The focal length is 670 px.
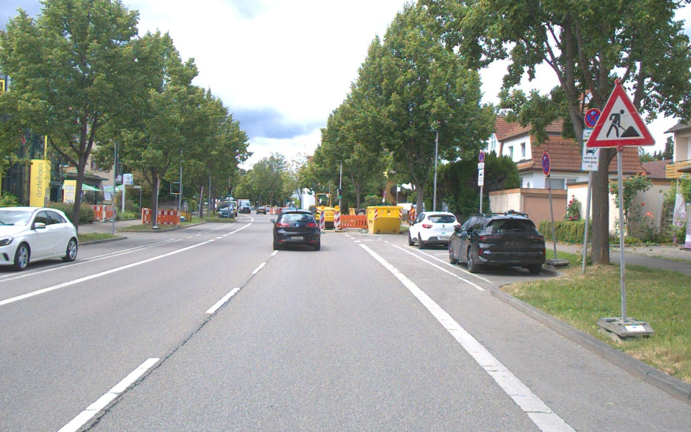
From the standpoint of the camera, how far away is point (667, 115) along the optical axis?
1814cm

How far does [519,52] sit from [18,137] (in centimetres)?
2003

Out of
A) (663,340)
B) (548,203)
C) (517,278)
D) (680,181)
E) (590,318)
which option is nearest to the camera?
(663,340)

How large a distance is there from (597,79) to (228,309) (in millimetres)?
10903

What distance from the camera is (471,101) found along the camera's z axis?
40719 mm

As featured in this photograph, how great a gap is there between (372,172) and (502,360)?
65403 mm

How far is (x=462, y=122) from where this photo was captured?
4238 cm

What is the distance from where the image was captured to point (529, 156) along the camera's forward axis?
4932 cm

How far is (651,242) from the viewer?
2417 centimetres

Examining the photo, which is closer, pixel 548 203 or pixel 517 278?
pixel 517 278

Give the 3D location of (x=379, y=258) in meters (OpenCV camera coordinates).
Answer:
(1.10, 1.28, 21.22)

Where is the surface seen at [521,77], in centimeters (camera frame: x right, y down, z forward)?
(493, -370, 1864)

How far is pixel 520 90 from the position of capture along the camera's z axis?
20279 mm

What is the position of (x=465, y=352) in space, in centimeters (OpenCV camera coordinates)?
(131, 141, 726)

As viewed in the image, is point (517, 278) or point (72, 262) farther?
point (72, 262)

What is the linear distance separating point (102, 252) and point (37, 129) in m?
6.12

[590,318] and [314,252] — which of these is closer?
[590,318]

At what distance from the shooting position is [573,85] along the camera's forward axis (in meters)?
18.4

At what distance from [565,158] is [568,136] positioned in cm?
3037

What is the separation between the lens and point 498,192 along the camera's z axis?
41284 millimetres

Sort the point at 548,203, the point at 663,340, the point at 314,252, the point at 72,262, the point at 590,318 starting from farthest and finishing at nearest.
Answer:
1. the point at 548,203
2. the point at 314,252
3. the point at 72,262
4. the point at 590,318
5. the point at 663,340

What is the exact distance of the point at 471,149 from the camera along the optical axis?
138ft

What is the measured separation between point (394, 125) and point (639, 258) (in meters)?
22.6
